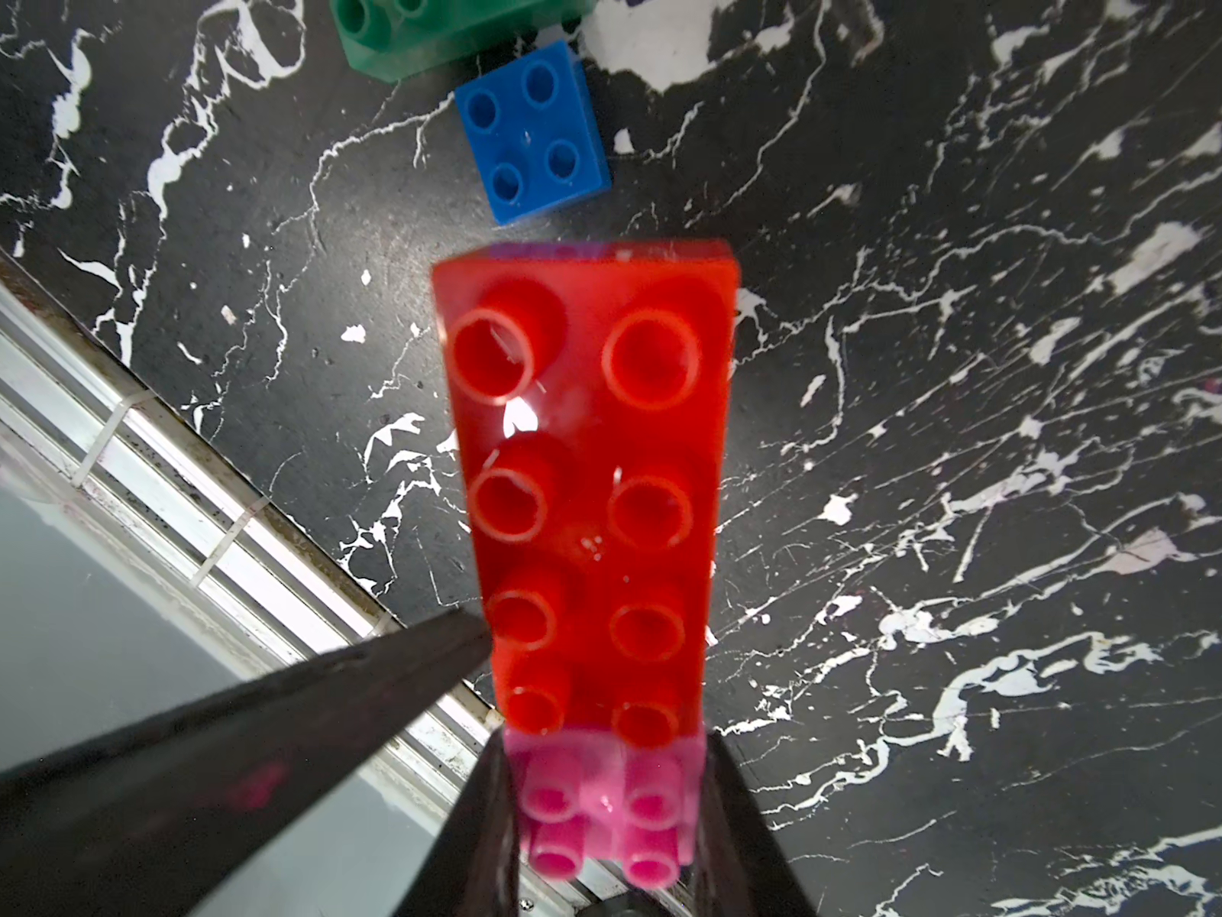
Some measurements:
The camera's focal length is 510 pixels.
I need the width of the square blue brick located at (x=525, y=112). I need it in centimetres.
For the square blue brick located at (x=525, y=112), the width is 3.3 centimetres.
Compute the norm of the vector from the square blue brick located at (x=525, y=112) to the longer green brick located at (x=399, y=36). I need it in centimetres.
distance from the square blue brick located at (x=525, y=112) to the longer green brick located at (x=399, y=36) is roughly 3.5 centimetres
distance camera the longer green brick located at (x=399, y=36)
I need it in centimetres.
From where the picture was taken, the longer green brick located at (x=399, y=36) is about 12.8 centimetres away.
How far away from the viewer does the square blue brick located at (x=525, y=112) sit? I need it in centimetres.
From where the picture was taken, the square blue brick located at (x=525, y=112) is about 13.1 centimetres away.
